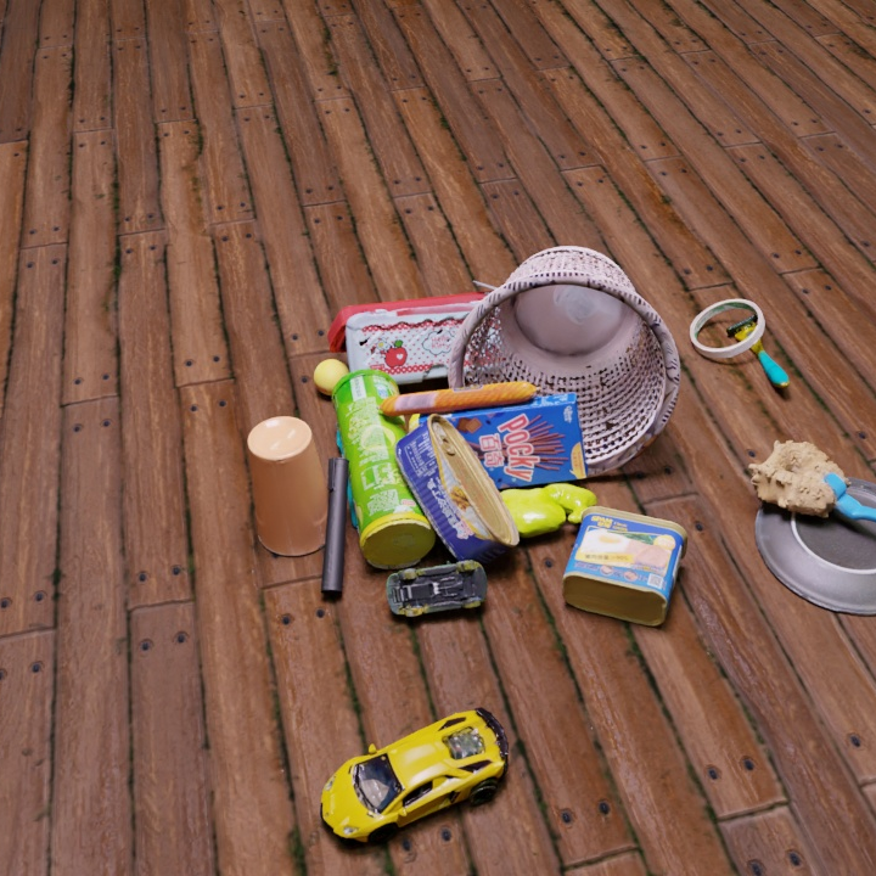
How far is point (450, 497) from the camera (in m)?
1.030
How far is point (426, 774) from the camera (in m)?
0.857
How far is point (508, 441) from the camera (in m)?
1.092
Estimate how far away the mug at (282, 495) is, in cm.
106.1
